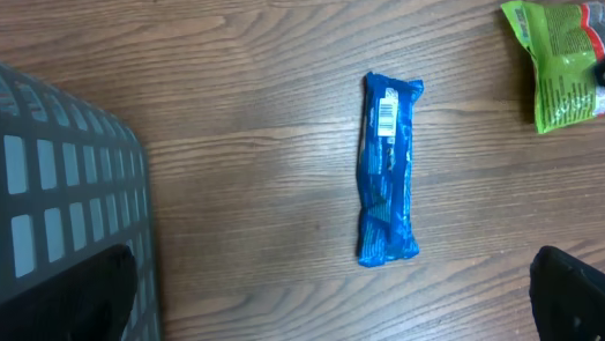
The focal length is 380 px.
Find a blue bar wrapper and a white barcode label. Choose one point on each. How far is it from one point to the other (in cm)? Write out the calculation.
Blue bar wrapper: at (387, 243), depth ≈ 36.7 cm
White barcode label: at (387, 103), depth ≈ 36.9 cm
Gap across the image ≈ 13.7 cm
Depth gap = 36.9 - 36.7 = 0.2 cm
Total distance = √(gap across the image² + depth gap²) = √(13.7² + 0.2²) = 13.7 cm
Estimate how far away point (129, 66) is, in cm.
38.4
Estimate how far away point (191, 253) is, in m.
0.38
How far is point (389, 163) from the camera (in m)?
0.37
